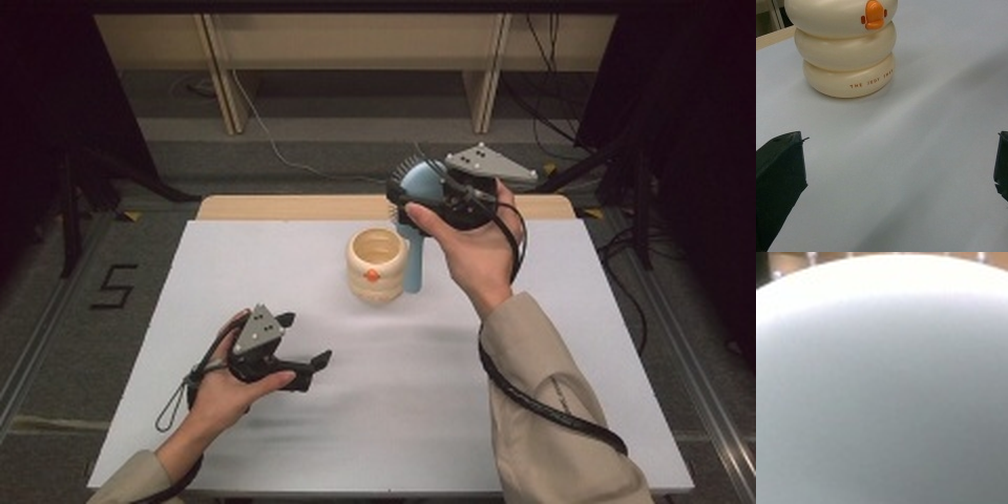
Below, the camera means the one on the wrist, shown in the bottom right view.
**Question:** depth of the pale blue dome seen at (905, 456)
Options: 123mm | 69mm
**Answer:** 69mm

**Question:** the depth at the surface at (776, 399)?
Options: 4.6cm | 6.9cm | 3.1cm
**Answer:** 6.9cm

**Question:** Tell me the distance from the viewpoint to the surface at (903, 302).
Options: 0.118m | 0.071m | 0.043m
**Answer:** 0.071m

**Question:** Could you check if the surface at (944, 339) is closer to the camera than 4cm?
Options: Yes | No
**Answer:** No

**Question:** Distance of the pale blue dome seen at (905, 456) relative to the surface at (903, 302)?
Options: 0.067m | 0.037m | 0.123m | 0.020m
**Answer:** 0.020m

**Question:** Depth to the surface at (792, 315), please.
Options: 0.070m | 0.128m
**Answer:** 0.070m

